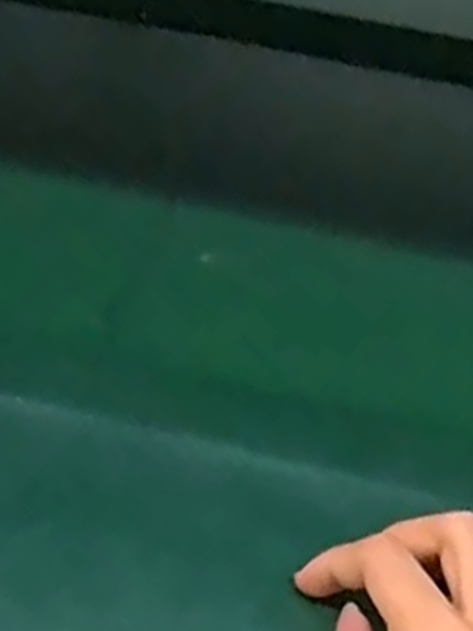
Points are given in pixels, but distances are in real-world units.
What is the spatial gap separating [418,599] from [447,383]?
0.16 m

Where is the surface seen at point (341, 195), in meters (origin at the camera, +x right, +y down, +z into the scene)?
(0.073, -0.083, 0.640)

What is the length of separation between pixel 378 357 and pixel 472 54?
28.4 cm

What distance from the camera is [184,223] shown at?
547mm

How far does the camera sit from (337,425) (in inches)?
17.87

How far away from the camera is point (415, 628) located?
1.040 ft

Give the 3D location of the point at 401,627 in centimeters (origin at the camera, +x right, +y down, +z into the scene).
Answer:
(5.7, 10.7, 31.9)

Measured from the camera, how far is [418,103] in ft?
2.04

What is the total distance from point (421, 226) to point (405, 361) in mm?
218

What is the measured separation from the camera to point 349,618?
0.36 meters

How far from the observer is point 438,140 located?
2.088 feet

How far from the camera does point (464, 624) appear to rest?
0.32 meters

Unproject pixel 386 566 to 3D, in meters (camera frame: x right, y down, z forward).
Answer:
(0.054, 0.091, 0.338)

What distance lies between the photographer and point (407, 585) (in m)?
0.33

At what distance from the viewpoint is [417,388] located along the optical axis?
0.46 meters
